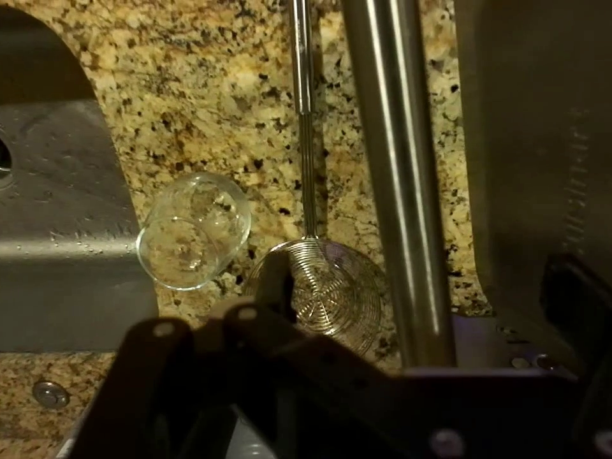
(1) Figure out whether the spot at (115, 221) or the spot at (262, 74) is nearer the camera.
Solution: the spot at (262, 74)
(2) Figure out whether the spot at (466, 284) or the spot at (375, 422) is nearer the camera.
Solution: the spot at (375, 422)
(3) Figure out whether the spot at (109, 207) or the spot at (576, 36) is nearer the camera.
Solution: the spot at (576, 36)
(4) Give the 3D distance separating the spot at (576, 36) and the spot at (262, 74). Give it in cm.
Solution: 27.7 centimetres
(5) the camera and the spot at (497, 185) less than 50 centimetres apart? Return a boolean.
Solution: true
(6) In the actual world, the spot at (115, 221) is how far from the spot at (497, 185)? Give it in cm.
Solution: 67.9 centimetres
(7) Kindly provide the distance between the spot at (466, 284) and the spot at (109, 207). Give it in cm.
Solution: 58.5 centimetres
